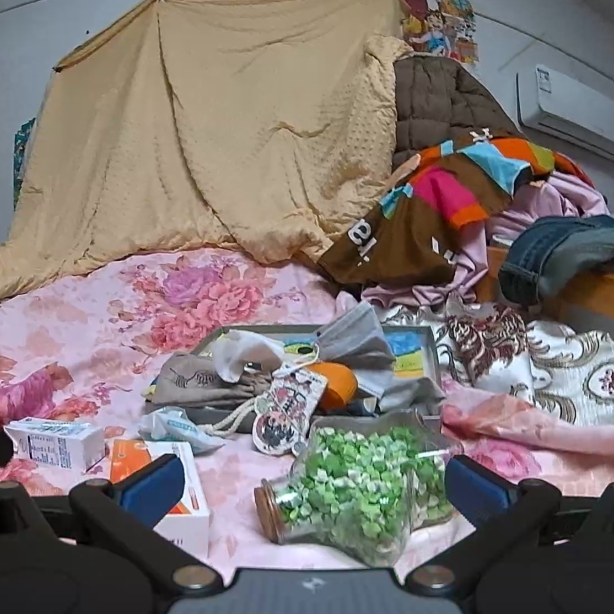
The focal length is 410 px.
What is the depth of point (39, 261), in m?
0.865
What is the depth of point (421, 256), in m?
0.703
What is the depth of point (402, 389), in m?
0.458
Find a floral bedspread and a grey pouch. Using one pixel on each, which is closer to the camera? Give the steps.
Floral bedspread: pixel (121, 311), depth ≈ 76.3 cm
Grey pouch: pixel (354, 340), depth ≈ 45.6 cm
Comparison: 45.6 < 76.3
Closer to the camera: grey pouch
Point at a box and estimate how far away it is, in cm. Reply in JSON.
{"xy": [66, 445], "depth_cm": 35.3}
